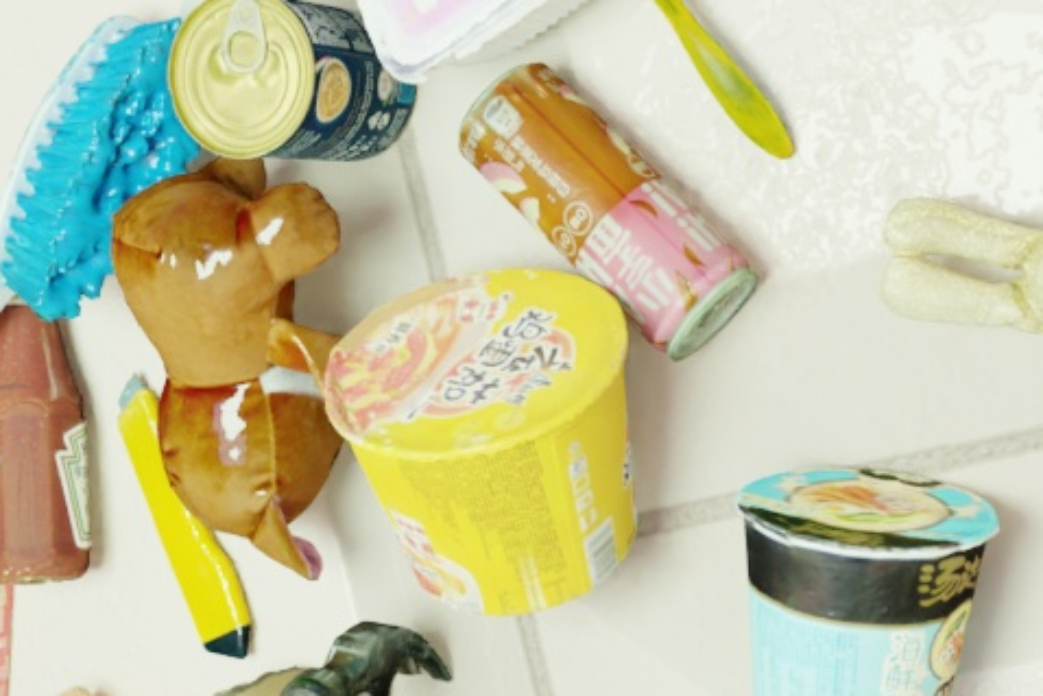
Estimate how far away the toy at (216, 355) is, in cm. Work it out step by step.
Opposite edges: (264, 162), (269, 558)
Actual size across the line of sight ≈ 19.2 cm
Size in the image = √((269 − 264)² + (558 − 162)²) = 396 px
Focal length ≈ 2000 px
Depth = focal length × actual size / size in the image = 2000 × 19.2 / 396 = 97.0 cm
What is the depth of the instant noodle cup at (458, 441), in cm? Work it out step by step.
Opposite edges: (502, 267), (502, 617)
Actual size across the line of sight ≈ 15.7 cm
Size in the image = 617 − 267 = 350 px
Depth = focal length × actual size / size in the image = 2000 × 15.7 / 350 = 89.7 cm
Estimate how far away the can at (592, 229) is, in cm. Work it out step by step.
Opposite edges: (487, 89), (724, 325)
Actual size across the line of sight ≈ 15.3 cm
Size in the image = √((724 − 487)² + (325 − 89)²) = 334 px
Depth = focal length × actual size / size in the image = 2000 × 15.3 / 334 = 91.6 cm
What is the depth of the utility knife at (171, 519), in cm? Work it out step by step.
Opposite edges: (130, 379), (240, 658)
Actual size across the line of sight ≈ 15.9 cm
Size in the image = √((240 − 130)² + (658 − 379)²) = 300 px
Depth = focal length × actual size / size in the image = 2000 × 15.9 / 300 = 106.0 cm
